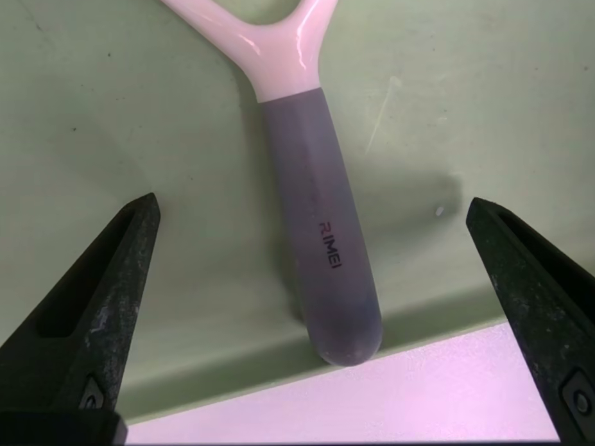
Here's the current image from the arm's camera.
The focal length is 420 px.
Which of the surface at (102, 389) and the surface at (0, 43) is the camera farther from?
Answer:
The surface at (0, 43)
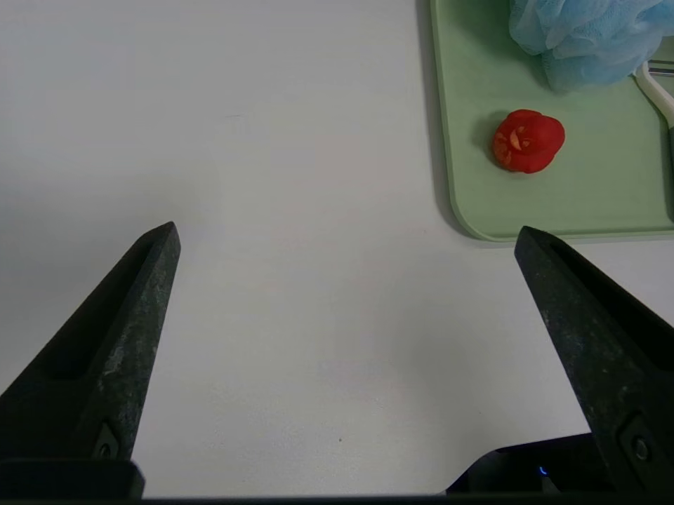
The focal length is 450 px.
Which of the surface at (227, 311) and the duck seen at (527, 140) is the camera farther from?
Answer:
The duck seen at (527, 140)
